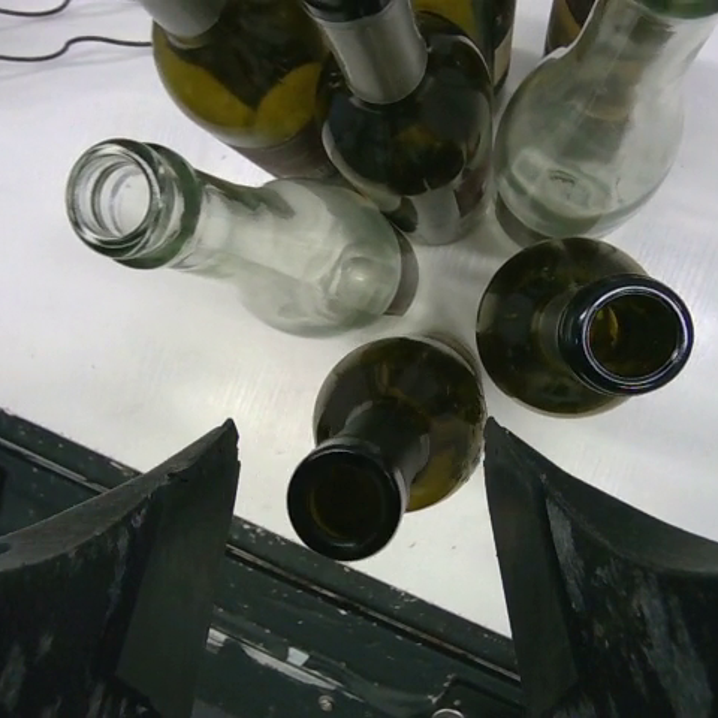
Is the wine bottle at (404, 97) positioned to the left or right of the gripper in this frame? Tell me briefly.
The wine bottle at (404, 97) lies to the gripper's right.
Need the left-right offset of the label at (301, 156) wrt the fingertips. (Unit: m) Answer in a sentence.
To line the gripper up with the label at (301, 156), it needs to move 0.035 meters left.
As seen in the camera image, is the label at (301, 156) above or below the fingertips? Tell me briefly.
The label at (301, 156) appears above the fingertips in the camera image.
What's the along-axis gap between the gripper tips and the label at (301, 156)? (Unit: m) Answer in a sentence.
The remaining forward travel before the fingers are even with the label at (301, 156) is 0.192 meters.
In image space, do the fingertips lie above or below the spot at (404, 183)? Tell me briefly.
In the picture, the fingertips are below the spot at (404, 183).
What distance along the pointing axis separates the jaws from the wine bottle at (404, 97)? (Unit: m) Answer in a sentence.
In the gripper's forward direction, the gap from the tips to the wine bottle at (404, 97) measures 0.119 meters.
